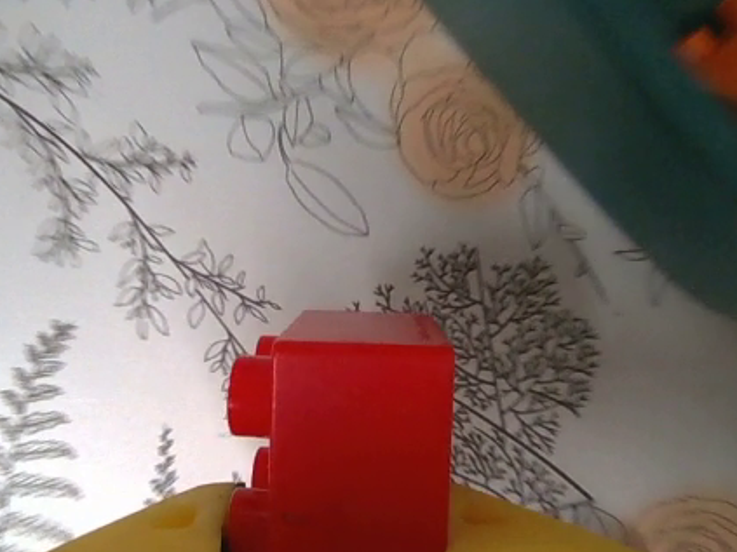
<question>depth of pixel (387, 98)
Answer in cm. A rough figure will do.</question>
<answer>About 14 centimetres.</answer>
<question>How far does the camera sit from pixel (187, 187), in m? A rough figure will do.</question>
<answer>It's 0.13 metres away.</answer>
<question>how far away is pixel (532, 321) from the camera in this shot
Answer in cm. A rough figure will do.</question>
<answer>That's 14 centimetres.</answer>
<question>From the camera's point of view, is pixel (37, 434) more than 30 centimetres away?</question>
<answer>nope</answer>
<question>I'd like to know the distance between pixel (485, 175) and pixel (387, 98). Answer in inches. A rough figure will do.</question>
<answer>About 1 inch apart.</answer>
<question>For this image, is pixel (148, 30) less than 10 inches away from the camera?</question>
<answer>yep</answer>
